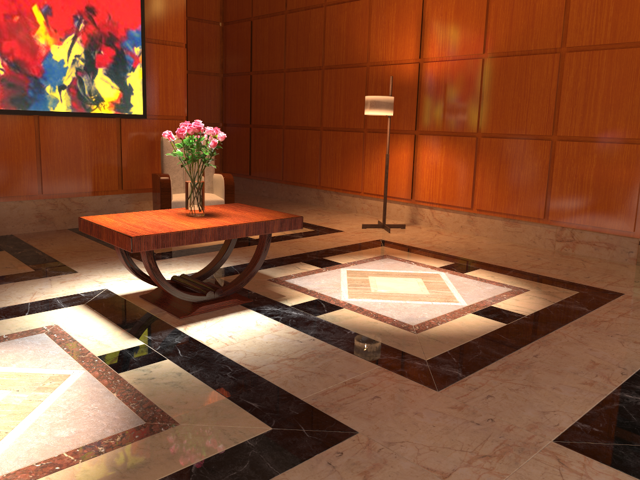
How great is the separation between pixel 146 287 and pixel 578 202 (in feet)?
12.7

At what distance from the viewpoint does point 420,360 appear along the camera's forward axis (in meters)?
2.71

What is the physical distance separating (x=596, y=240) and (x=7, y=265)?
196 inches

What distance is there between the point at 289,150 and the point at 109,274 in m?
4.36

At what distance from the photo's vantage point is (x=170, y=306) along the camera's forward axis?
335 centimetres

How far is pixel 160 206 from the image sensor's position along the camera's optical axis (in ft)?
17.5

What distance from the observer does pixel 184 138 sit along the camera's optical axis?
327 cm

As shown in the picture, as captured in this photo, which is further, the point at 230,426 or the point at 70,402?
the point at 70,402

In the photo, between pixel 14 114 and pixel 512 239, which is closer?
pixel 14 114

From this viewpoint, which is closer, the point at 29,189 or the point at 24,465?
the point at 24,465

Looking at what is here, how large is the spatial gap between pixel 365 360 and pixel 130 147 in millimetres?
4184

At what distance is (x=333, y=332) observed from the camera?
120 inches

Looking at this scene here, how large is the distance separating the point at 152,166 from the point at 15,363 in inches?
150

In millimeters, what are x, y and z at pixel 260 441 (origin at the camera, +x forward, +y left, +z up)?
(1984, 212, -801)

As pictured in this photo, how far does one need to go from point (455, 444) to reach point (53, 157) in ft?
15.7

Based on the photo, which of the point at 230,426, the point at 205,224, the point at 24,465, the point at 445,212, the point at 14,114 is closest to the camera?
the point at 24,465

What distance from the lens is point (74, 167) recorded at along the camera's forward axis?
5549 mm

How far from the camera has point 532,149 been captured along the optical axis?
5385 millimetres

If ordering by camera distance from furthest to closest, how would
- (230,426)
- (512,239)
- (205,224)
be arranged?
1. (512,239)
2. (205,224)
3. (230,426)

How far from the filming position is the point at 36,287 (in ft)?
12.1

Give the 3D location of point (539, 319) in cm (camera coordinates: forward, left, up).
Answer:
(337, -134, -62)

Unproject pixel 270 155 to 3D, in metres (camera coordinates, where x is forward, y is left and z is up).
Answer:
(8.35, 0.74, 0.93)

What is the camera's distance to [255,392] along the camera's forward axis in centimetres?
234
